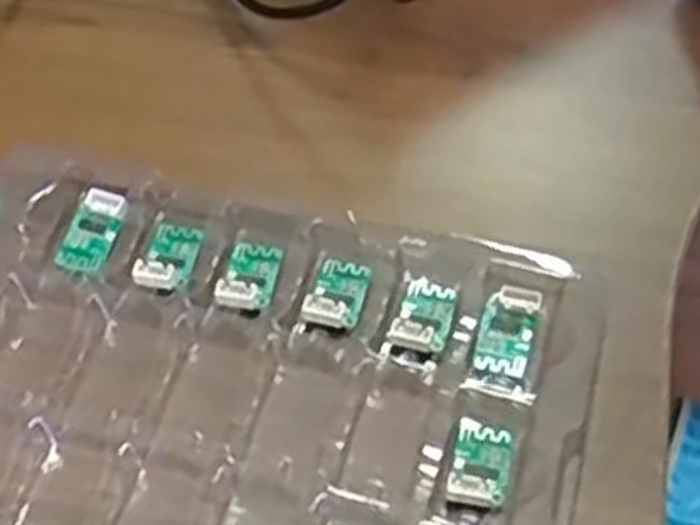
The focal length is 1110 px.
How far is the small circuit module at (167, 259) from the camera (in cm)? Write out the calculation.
Edges: (180, 224), (153, 290)
Physical size ≈ 2.4 cm
Size in the image = √((180 − 153)² + (290 − 224)²) = 71 px
Depth = focal length × physical size / size in the image = 1110 × 2.4 / 71 = 37.5 cm
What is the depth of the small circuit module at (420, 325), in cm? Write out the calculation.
Edges: (435, 280), (406, 361)
Physical size ≈ 2.8 cm
Size in the image = √((435 − 406)² + (361 − 280)²) = 86 px
Depth = focal length × physical size / size in the image = 1110 × 2.8 / 86 = 36.1 cm
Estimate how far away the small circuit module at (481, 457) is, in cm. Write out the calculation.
Edges: (489, 424), (471, 506)
Physical size ≈ 2.5 cm
Size in the image = √((489 − 471)² + (506 − 424)²) = 84 px
Depth = focal length × physical size / size in the image = 1110 × 2.5 / 84 = 33.0 cm
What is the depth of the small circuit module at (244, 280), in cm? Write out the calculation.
Edges: (256, 242), (238, 309)
Physical size ≈ 2.3 cm
Size in the image = √((256 − 238)² + (309 − 242)²) = 69 px
Depth = focal length × physical size / size in the image = 1110 × 2.3 / 69 = 37.0 cm
